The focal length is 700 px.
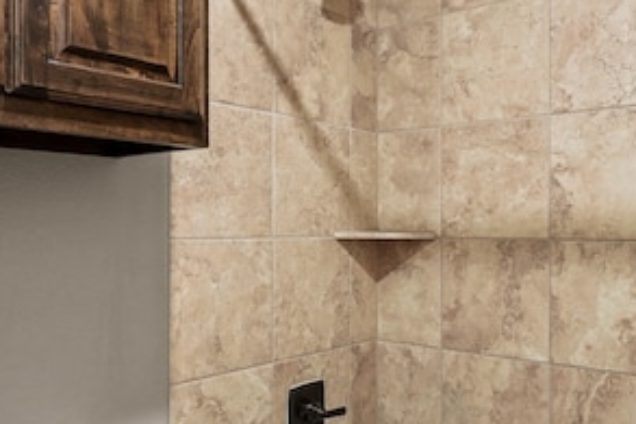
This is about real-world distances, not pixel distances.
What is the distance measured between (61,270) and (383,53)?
1.21 m

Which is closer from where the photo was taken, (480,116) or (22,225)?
(22,225)

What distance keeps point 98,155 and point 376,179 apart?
3.14ft

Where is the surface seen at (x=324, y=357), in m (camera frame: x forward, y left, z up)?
(1.96, -0.02, -0.41)

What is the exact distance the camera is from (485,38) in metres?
1.94

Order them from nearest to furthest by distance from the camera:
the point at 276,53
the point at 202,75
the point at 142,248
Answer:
the point at 202,75 → the point at 142,248 → the point at 276,53

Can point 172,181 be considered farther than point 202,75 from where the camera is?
Yes

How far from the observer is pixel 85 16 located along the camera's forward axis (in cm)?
103

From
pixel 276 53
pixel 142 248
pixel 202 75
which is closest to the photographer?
pixel 202 75

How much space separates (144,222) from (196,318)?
0.26 m

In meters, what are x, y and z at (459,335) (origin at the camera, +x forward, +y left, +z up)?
(1.96, -0.40, -0.35)

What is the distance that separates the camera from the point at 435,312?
79.5 inches

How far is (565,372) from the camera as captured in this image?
176 cm

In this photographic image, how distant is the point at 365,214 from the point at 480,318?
46 centimetres

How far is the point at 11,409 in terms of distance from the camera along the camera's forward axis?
129 cm

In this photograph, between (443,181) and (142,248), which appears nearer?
(142,248)

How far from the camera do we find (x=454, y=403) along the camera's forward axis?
6.46 feet

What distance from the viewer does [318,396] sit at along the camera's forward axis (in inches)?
75.7

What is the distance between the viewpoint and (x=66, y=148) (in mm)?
1364

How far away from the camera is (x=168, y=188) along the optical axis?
156 cm

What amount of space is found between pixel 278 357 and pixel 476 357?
55 centimetres

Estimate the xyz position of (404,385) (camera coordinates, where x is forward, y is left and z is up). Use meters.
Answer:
(2.09, -0.26, -0.53)

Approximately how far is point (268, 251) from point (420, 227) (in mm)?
506
